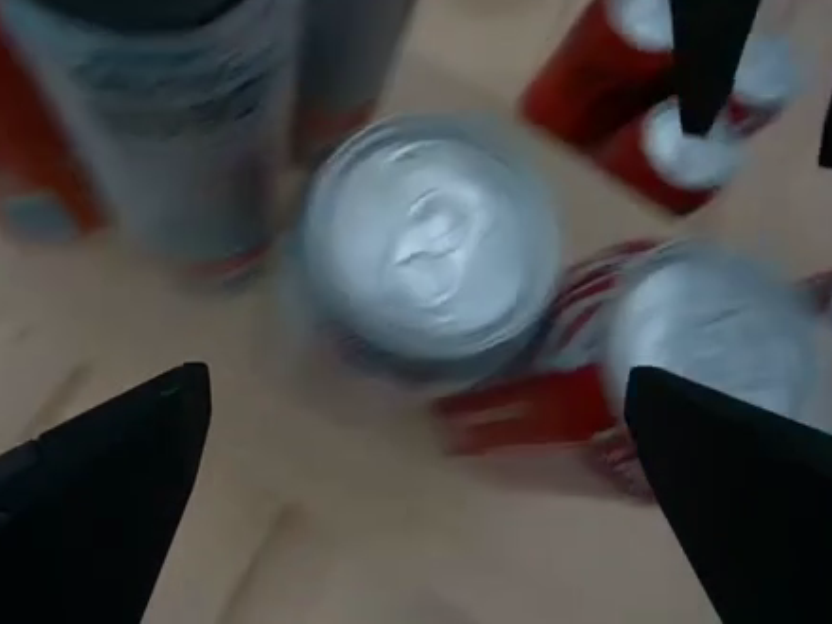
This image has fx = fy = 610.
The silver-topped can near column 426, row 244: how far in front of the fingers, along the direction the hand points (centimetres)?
2.7

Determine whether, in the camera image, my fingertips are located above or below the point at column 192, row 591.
Above.

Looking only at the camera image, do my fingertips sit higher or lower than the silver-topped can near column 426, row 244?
Lower.

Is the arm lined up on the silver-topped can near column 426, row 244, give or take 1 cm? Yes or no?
No.

